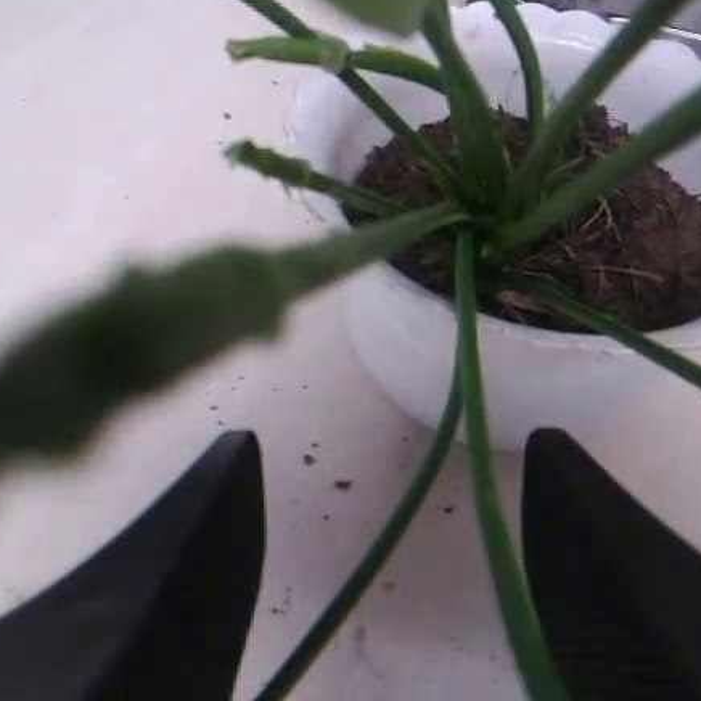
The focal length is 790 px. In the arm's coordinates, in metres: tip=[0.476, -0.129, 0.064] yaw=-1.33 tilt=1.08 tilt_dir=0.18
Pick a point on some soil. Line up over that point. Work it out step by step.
Soil: pixel (629, 243)
Going straight down, the gripper lands at: (341, 664)
Gap right in the image: about 0.062 m
Gap up in the image: about 0.081 m
Image right, in the arm's axes = (cos(yaw), sin(yaw)) = (cos(-1.33), sin(-1.33)) = (0.238, -0.971)
Image up, in the arm's axes = (-sin(yaw), cos(yaw)) = (0.971, 0.238)
Move = gap right * image right + gap up * image up = 0.062 * (0.238, -0.971) + 0.081 * (0.971, 0.238) = (0.093, -0.041) m
Goal = tip + move = (0.476, -0.129) + (0.093, -0.041) = (0.569, -0.170) m
Length of the move = sqrt(0.093^2 + (-0.041)^2) = 0.102 m
Already lined up (within 0.02 m)? 0.102 >= 0.02, so no
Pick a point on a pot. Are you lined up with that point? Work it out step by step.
Pot: pixel (579, 380)
Going straight down, the gripper lands at: (341, 664)
Gap right in the image: about 0.043 m
Gap up in the image: about 0.040 m
Image right, in the arm's axes = (cos(yaw), sin(yaw)) = (cos(-1.33), sin(-1.33)) = (0.238, -0.971)
Image up, in the arm's axes = (-sin(yaw), cos(yaw)) = (0.971, 0.238)
Move = gap right * image right + gap up * image up = 0.043 * (0.238, -0.971) + 0.040 * (0.971, 0.238) = (0.049, -0.032) m
Goal = tip + move = (0.476, -0.129) + (0.049, -0.032) = (0.525, -0.161) m
Length of the move = sqrt(0.049^2 + (-0.032)^2) = 0.059 m
Lined up (within 0.02 m)? 0.059 >= 0.02, so no
